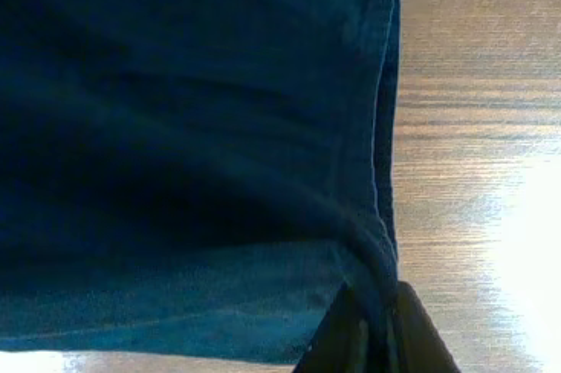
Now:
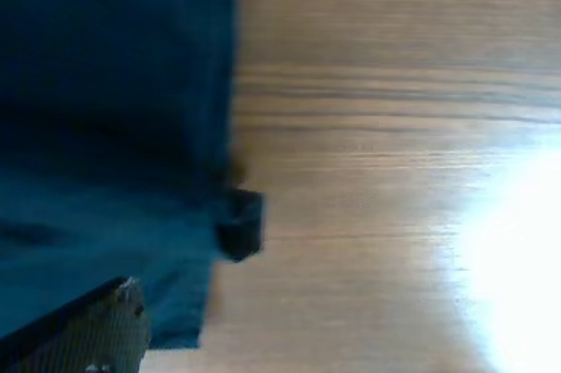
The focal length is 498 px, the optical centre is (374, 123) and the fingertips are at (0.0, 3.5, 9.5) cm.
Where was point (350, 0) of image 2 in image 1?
[471, 17]
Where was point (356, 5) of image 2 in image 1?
[477, 21]
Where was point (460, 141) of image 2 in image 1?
out of view
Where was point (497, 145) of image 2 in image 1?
out of view
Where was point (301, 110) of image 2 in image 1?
[424, 120]
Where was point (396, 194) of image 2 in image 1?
[509, 200]
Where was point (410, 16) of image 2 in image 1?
[524, 30]
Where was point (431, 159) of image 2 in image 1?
[544, 165]
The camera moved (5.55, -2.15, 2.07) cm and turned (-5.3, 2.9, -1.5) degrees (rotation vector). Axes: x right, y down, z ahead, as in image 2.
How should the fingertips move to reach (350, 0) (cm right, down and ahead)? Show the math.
Same point in image 1: (471, 17)
Lens distortion: small
With the camera's turn undone = (471, 17) rotated by (5.3, -2.9, 1.5) degrees = (450, -29)
Shift in x = 450 - 350 = 100 px
Pixels from centre = 450 - 374 = 76 px
Depth = (focal length · move right - pixels from centre · move ahead) / shift = (498 · 5.55 - 76 · 2.07) / 100 = (2763.9 - 157.32) / 100 = 2606.58 / 100 = 26.1 cm
Right of the camera = (x - centre x) · depth / focal length = (350 - 374) · 26.1 / 498 = -1.3 cm
Down from the camera = (y - centre y) · depth / focal length = (0 - 123) · 26.1 / 498 = -6.4 cm
Offset = (right, down, depth) - fingertips = (-1.3, -6.4, 26.1) - (0.0, 3.5, 9.5) = (-1.3, -9.9, 16.6) cm
Between the fingers? no
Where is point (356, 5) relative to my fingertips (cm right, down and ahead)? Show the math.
Same point in image 1: (477, 21)
Lens distortion: small
With the camera's turn undone = (477, 21) rotated by (5.3, -2.9, 1.5) degrees = (456, -24)
Shift in x = 456 - 356 = 100 px
Pixels from centre = 456 - 374 = 82 px
Depth = (focal length · move right - pixels from centre · move ahead) / shift = (498 · 5.55 - 82 · 2.07) / 100 = (2763.9 - 169.74) / 100 = 2594.16 / 100 = 25.9 cm
Right of the camera = (x - centre x) · depth / focal length = (356 - 374) · 25.9 / 498 = -0.9 cm
Down from the camera = (y - centre y) · depth / focal length = (5 - 123) · 25.9 / 498 = -6.1 cm
Offset = (right, down, depth) - fingertips = (-0.9, -6.1, 25.9) - (0.0, 3.5, 9.5) = (-0.9, -9.6, 16.4) cm
Between the fingers? no
